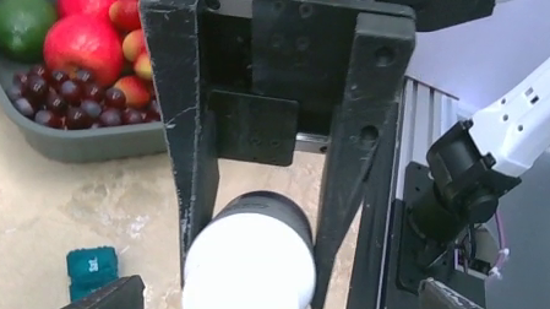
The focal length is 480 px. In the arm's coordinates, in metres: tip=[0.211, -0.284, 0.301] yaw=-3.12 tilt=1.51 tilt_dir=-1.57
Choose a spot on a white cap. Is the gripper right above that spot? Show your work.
White cap: at (249, 288)
Spot straight below the gripper: (274, 300)
Offset right in the image ≈ -0.008 m
Offset up in the image ≈ 0.002 m
Image right, in the arm's axes = (cos(yaw), sin(yaw)) = (cos(-3.12), sin(-3.12)) = (-1.000, -0.022)
Image up, in the arm's axes = (-sin(yaw), cos(yaw)) = (0.022, -1.000)
Move = offset right × image right + offset up × image up = -0.008 × (-1.000, -0.022) + 0.002 × (0.022, -1.000) = (0.008, -0.002) m
New position = tip + move = (0.211, -0.284) + (0.008, -0.002) = (0.219, -0.286) m
Distance to move = √(0.008² + (-0.002)²) = 0.008 m
Lined up (within 0.02 m)? 0.008 < 0.02, so yes
